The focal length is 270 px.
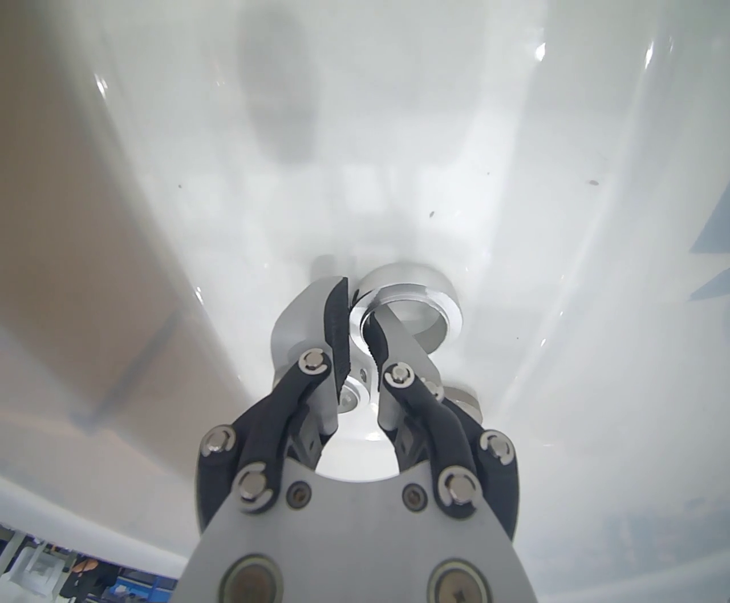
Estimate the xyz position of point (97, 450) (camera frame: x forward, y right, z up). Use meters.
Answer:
(0.090, -0.092, -0.052)

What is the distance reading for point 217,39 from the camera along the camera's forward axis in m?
0.07

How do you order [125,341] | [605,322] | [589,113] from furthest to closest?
[605,322]
[125,341]
[589,113]

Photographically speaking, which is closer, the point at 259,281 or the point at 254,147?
the point at 254,147

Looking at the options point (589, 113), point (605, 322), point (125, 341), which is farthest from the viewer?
point (605, 322)

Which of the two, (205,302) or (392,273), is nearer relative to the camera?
(392,273)

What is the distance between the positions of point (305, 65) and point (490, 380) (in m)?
0.16

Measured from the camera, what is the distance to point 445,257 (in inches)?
4.29

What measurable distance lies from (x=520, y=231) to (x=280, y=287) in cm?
10.0

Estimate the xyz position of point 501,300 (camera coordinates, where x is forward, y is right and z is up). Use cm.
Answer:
(11.8, 6.4, 0.2)

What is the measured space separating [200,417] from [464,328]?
0.471 ft

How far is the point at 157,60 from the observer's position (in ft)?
0.24

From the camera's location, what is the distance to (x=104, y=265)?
91 mm

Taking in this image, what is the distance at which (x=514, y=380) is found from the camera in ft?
0.50

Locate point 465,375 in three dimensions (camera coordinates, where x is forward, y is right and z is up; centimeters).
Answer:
(15.2, 6.2, -4.0)

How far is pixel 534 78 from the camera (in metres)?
0.07

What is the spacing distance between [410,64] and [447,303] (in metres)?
0.08

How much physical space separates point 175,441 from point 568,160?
194 mm

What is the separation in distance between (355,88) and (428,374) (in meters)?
0.09

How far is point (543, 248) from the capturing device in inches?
3.99

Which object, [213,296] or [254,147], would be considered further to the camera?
[213,296]

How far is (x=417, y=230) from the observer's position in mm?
104

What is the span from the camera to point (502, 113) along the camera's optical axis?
0.255 ft
